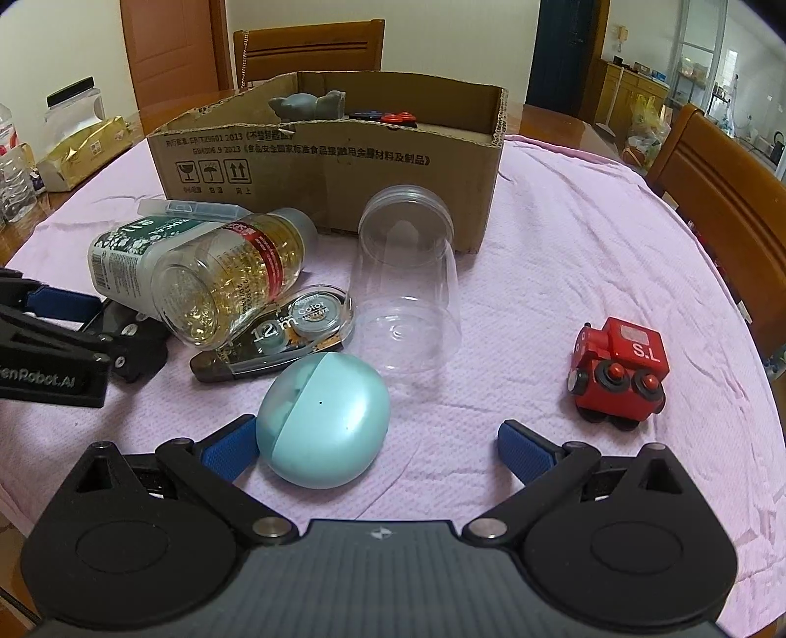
**Swiping on a touchscreen showing this image from the red toy train straight over to the correction tape, would the swipe go right or left? Format: JSON**
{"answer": "left"}

**Measuring sideways from the red toy train, which edge of the frame, left or right, could a ruler reach in the shortest distance? Format: JSON**
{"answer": "right"}

